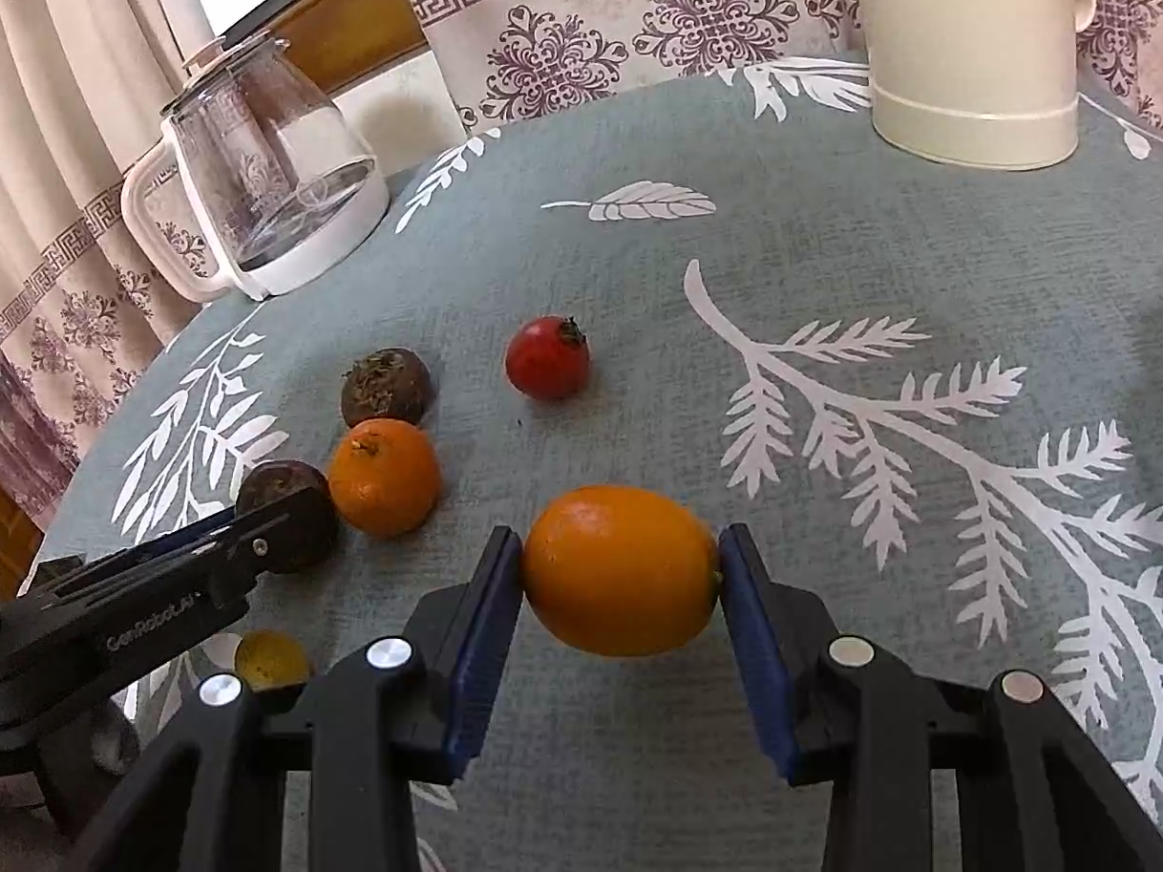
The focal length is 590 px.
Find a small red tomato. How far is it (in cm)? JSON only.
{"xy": [548, 352], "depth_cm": 19.9}
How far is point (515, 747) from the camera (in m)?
0.123
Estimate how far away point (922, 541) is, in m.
0.128
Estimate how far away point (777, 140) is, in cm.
30.6
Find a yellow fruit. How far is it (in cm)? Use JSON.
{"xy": [617, 563], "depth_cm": 10.5}
